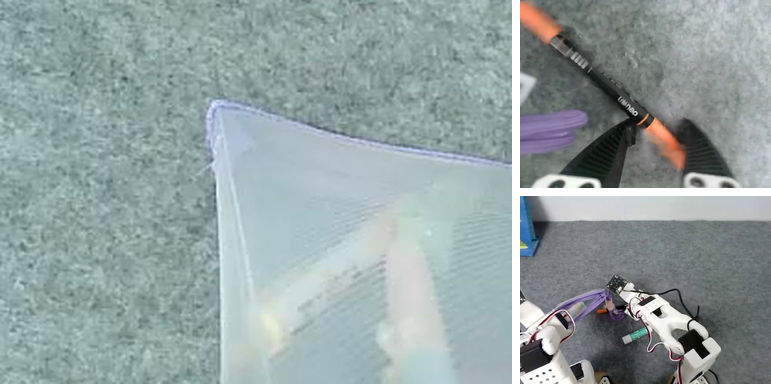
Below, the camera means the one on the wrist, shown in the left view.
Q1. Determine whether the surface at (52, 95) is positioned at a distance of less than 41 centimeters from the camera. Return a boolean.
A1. true

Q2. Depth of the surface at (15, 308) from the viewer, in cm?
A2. ~26.6 centimeters

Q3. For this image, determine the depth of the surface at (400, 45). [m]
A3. ~0.311 meters

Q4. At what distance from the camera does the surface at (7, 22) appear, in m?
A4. ~0.293 meters

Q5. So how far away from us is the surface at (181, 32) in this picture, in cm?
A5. ~30.1 centimeters

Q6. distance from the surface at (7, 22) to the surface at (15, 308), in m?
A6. ~0.098 meters

